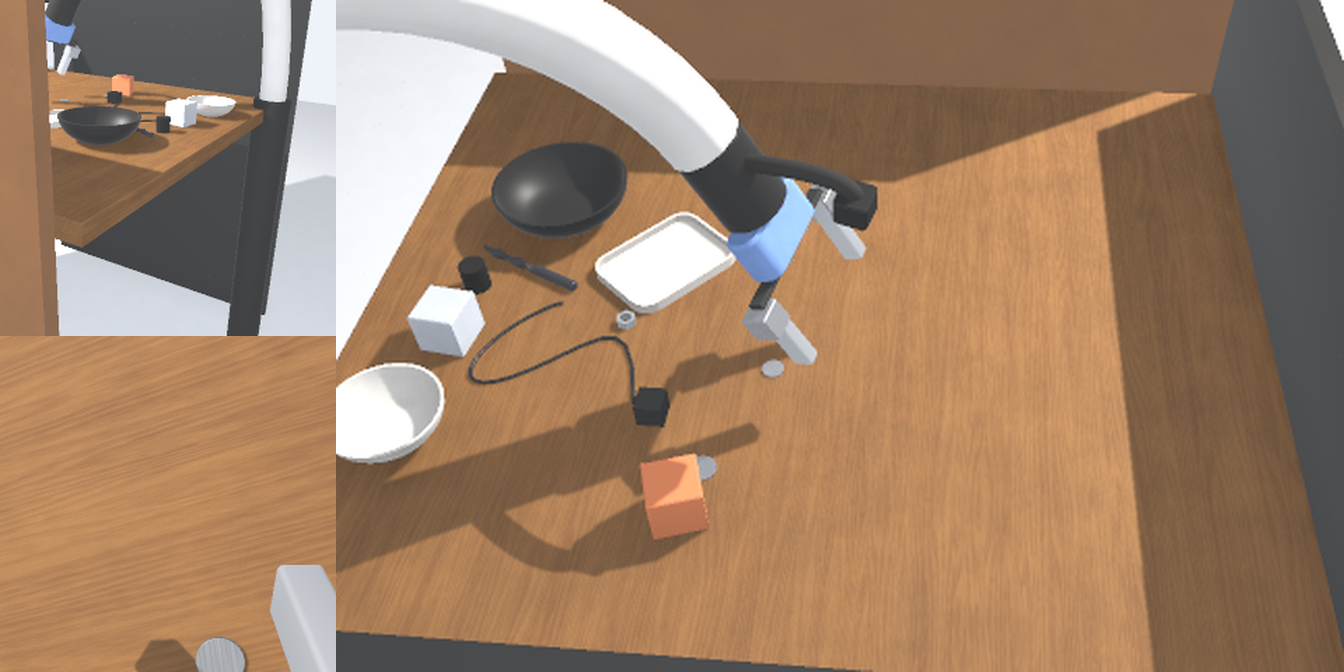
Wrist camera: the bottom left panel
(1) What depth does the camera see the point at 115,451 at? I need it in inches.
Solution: Along the camera's viewing axis, the point at 115,451 is 8in out.
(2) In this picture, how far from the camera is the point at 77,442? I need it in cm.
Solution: The camera is separated from the point at 77,442 by 21cm.
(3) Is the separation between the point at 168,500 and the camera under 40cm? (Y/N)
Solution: Y
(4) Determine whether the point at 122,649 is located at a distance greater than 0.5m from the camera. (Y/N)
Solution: N
